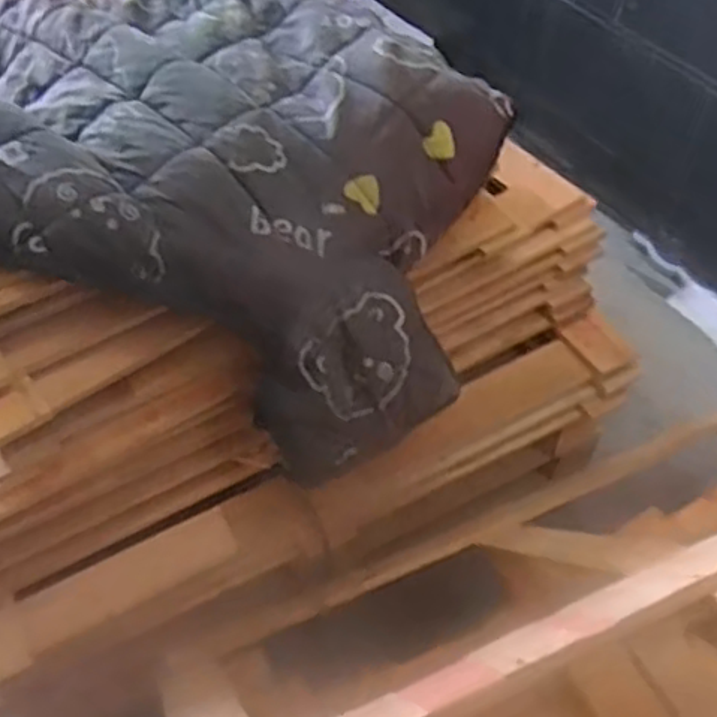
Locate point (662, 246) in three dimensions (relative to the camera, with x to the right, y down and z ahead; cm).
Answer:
(82.2, -30.7, 241.3)

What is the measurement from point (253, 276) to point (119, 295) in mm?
161

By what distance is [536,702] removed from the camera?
1151mm

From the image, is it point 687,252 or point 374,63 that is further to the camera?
point 687,252

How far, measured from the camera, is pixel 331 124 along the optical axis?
1.035m

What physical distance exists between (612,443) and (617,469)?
8.90 inches

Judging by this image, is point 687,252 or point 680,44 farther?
point 687,252

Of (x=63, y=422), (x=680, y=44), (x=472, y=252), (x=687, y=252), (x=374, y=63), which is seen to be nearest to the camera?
(x=63, y=422)

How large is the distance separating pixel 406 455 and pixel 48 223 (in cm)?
59.8

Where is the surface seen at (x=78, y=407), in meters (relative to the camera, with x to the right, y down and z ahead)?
(-0.330, 0.058, 0.981)

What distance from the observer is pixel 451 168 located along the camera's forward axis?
110.0 cm

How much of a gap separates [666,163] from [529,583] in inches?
57.29

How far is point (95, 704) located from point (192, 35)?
1044mm

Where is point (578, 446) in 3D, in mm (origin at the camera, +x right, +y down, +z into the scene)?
(372, 151, 1501)

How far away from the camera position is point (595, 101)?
2.403 m

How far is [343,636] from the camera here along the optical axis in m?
1.289

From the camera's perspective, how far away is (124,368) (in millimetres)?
997

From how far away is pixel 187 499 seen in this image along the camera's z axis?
116.5 cm

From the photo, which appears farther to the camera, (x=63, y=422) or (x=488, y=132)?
(x=488, y=132)

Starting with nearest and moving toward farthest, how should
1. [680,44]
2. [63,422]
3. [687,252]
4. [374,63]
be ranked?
[63,422] < [374,63] < [680,44] < [687,252]

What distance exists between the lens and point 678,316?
2.009m

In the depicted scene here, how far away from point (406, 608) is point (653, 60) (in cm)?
158.6

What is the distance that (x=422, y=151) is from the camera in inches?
42.05
